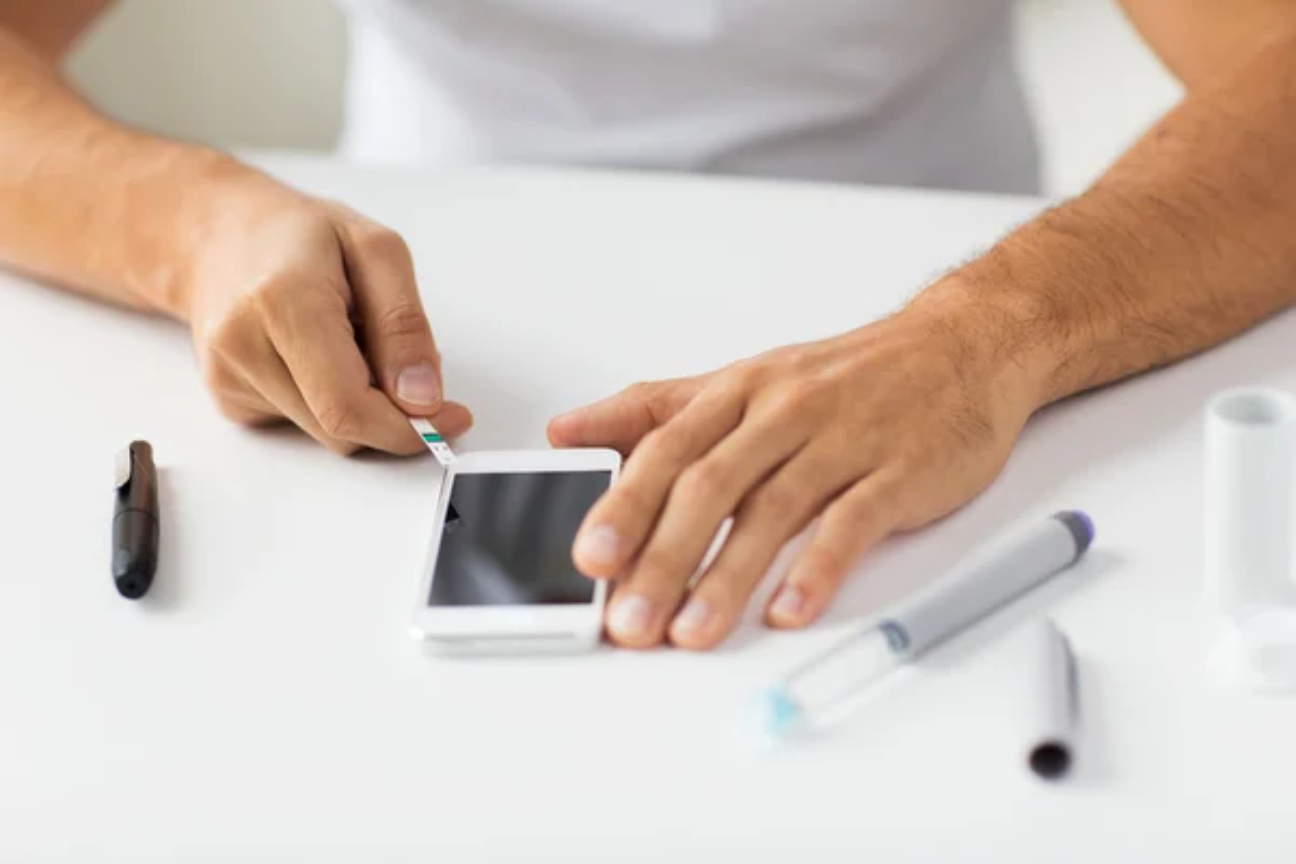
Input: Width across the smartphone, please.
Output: 0.06 m
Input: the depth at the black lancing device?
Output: 0.91 m
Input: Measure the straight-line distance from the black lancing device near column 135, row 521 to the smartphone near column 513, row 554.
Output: 0.13 m
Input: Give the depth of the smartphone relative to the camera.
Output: 0.88 m
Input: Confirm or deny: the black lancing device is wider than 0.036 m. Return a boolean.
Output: false
